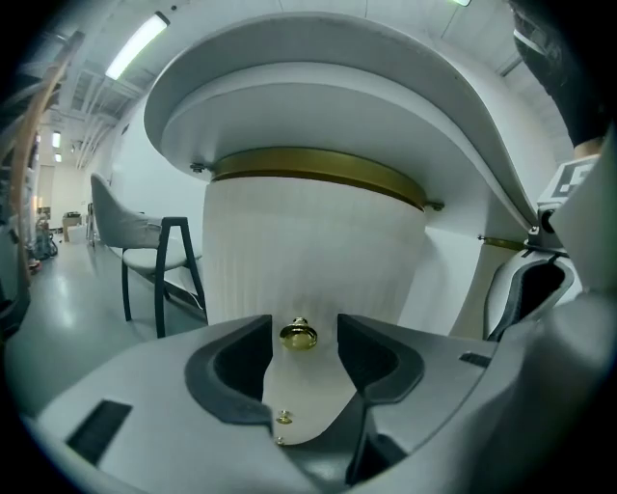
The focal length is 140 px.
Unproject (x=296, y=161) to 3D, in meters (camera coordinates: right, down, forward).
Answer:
(-0.009, -0.066, 0.105)

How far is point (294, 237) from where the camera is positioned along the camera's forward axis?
110 millimetres

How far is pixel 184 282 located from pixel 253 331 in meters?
1.195

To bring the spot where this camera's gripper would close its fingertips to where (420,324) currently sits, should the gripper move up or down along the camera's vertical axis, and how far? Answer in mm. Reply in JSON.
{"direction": "down", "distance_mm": 326}

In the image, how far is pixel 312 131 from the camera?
0.267 ft

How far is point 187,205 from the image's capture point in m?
0.736

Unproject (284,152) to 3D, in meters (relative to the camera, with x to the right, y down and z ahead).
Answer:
(-0.019, -0.074, 0.105)

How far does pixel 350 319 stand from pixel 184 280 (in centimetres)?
122.0

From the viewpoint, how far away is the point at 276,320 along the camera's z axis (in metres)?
0.111

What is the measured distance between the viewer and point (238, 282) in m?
0.115

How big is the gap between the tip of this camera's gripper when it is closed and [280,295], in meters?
0.033

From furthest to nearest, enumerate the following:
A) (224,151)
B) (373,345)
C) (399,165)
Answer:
(224,151)
(399,165)
(373,345)

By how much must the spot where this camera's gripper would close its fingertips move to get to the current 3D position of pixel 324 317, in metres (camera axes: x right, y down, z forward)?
(0.005, 0.006, 0.001)

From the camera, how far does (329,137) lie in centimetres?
9.2

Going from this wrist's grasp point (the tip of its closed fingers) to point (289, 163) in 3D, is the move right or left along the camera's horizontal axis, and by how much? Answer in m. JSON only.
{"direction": "left", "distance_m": 0.022}

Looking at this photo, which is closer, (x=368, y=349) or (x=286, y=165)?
(x=368, y=349)

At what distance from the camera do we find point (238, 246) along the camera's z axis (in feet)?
0.377

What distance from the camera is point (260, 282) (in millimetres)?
111

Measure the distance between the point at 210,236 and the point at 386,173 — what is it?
17.9 centimetres

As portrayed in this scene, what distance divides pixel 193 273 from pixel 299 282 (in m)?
0.758

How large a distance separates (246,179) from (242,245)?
0.177 ft

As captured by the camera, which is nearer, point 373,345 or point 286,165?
point 373,345

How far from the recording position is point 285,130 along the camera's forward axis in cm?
8.3

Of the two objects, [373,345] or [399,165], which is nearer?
[373,345]

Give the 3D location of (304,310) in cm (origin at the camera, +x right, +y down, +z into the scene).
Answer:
(-0.3, 5.2, 11.1)

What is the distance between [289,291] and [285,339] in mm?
37

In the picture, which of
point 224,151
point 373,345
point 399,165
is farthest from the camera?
point 224,151
